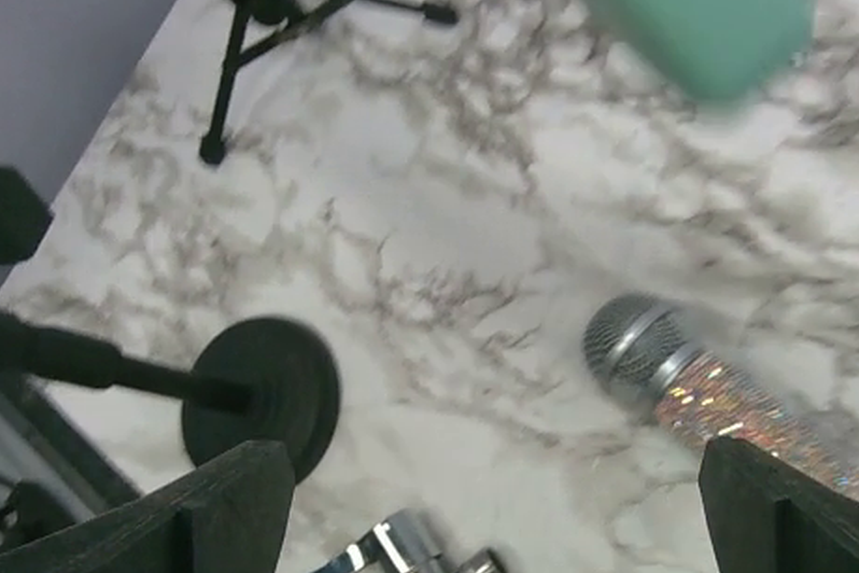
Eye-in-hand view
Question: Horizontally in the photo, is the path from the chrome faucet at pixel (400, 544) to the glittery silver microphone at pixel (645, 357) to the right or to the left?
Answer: Right

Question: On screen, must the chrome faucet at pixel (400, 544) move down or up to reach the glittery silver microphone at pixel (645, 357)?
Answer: Up

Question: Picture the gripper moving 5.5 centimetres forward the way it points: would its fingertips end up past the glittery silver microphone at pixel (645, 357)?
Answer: No

